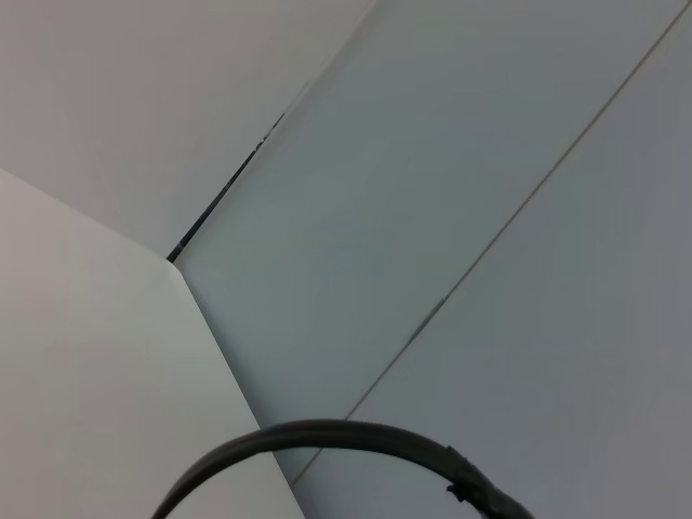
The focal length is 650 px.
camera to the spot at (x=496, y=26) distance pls That's 0.622 metres.
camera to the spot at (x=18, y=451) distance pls That's 0.360 metres.
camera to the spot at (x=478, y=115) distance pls That's 0.596 metres.
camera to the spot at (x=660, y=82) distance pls That's 0.482 metres.
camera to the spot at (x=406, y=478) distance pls That's 0.490 metres.
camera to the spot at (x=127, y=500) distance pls That's 0.391 metres.
